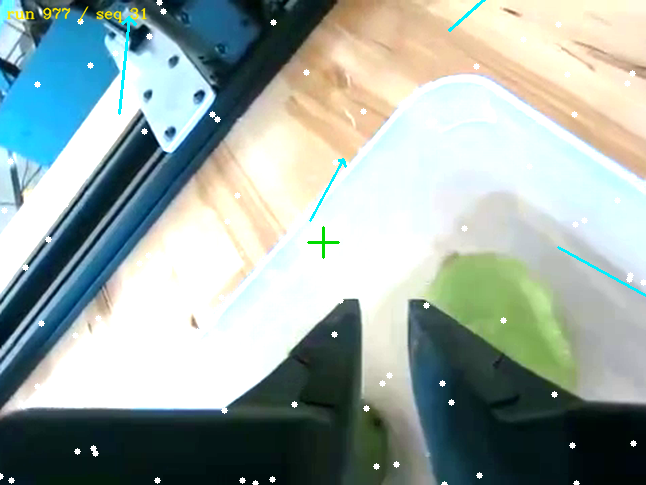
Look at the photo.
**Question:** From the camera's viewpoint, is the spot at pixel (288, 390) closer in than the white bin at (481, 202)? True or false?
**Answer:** true

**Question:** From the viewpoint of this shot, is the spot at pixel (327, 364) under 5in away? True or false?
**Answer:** true

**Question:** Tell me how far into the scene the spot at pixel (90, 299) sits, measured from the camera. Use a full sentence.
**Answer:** From the lens, the spot at pixel (90, 299) is about 12.8in away.

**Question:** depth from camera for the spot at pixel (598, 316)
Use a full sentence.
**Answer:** By my estimate, the spot at pixel (598, 316) is 5.5in from the camera.

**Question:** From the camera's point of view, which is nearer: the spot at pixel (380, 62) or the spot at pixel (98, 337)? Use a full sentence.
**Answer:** Of the spot at pixel (380, 62) and the spot at pixel (98, 337), the one in front from the camera's view is the spot at pixel (380, 62).

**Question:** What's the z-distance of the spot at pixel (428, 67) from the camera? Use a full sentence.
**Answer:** The camera sees the spot at pixel (428, 67) at a depth of 8.3in.

